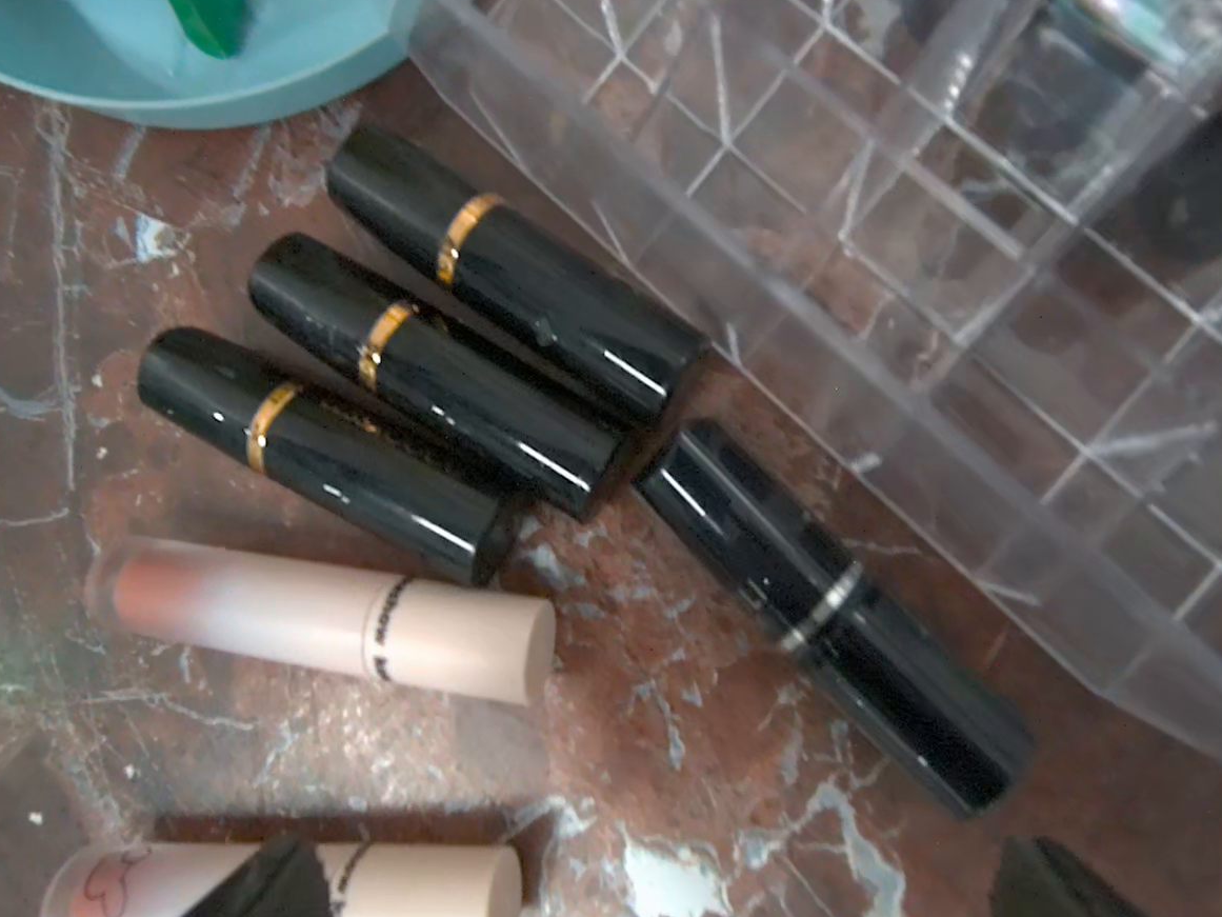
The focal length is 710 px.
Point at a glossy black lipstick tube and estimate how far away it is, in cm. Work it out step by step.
Location: (928, 712)
Opposite edges: (801, 656), (871, 583)
Span in the image = √((871 - 801)² + (656 - 583)²) = 101 px
Actual span ≈ 1.6 cm
Distance from the camera = focal length × actual span / span in the image = 710 × 1.6 / 101 = 11.2 cm
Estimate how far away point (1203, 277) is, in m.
0.127
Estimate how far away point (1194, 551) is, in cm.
12.6
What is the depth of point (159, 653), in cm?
15.6
